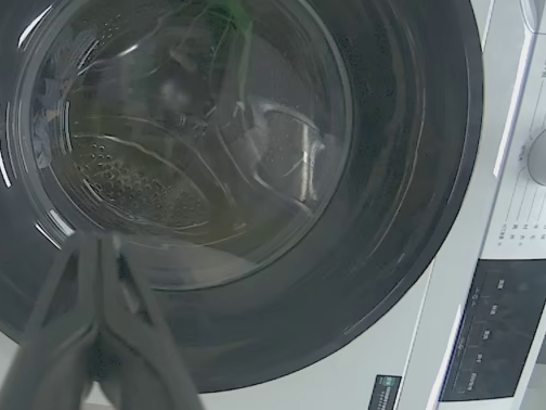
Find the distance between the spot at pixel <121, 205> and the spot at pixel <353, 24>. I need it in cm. Looks like 25.1 centimetres.
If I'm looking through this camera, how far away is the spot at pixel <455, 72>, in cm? 46.0 centimetres, roughly.
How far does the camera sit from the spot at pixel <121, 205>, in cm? Depth: 49.3 centimetres.
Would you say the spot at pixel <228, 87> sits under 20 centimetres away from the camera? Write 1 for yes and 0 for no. 0
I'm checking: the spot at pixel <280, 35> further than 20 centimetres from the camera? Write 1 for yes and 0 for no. 1
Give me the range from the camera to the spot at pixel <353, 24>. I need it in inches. Roughly 17.9 inches.
